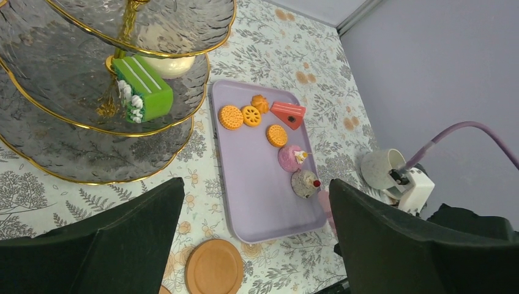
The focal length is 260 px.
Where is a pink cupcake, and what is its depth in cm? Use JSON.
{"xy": [292, 156], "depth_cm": 51.3}
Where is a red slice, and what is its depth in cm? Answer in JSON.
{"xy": [289, 113], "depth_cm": 55.3}
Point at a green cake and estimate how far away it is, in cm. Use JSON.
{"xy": [145, 91], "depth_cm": 25.2}
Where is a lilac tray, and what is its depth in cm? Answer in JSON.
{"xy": [269, 214], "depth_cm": 47.2}
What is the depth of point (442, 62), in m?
0.685
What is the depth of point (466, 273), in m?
0.053
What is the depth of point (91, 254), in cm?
6.8
